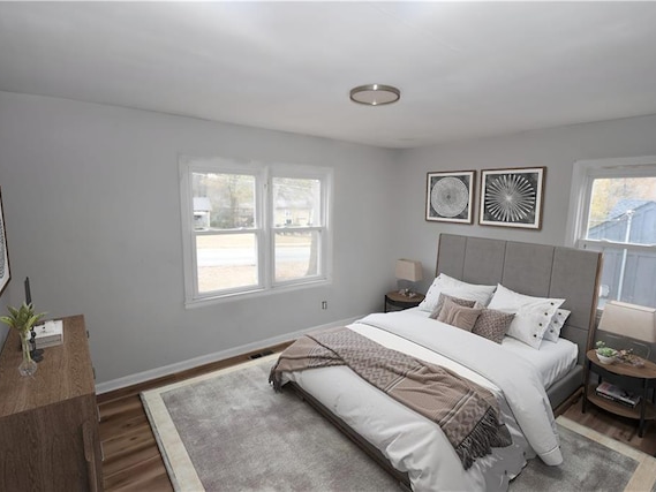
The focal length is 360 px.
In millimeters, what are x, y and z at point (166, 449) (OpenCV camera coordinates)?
(-1093, 1386, 2454)

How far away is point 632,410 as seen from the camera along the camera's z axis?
265cm

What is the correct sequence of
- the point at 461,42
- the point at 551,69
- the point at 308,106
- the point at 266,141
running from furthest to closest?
1. the point at 266,141
2. the point at 308,106
3. the point at 551,69
4. the point at 461,42

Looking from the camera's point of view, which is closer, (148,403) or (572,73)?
(572,73)

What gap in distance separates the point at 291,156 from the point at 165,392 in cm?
263

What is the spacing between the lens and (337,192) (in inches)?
174

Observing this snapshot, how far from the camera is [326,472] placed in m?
2.25

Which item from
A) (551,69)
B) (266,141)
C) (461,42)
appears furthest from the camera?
(266,141)

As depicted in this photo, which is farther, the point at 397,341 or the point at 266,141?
the point at 266,141

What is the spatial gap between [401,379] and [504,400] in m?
0.67

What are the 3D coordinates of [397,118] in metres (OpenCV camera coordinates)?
(0.61, -1.12, 3.08)

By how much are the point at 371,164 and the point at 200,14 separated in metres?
3.40

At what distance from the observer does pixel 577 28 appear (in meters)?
1.47

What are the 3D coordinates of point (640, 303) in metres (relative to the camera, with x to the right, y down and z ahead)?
(2.67, 0.49, 2.95)

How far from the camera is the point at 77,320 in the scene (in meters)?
2.65

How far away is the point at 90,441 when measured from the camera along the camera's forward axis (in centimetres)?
172

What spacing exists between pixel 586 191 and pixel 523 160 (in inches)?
25.7

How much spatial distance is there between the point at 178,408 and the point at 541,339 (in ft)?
10.1

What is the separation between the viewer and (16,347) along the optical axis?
223cm

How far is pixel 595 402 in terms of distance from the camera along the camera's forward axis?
9.11 ft

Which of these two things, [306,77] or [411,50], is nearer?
[411,50]

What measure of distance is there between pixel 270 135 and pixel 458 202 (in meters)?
2.31

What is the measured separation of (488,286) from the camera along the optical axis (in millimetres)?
3751
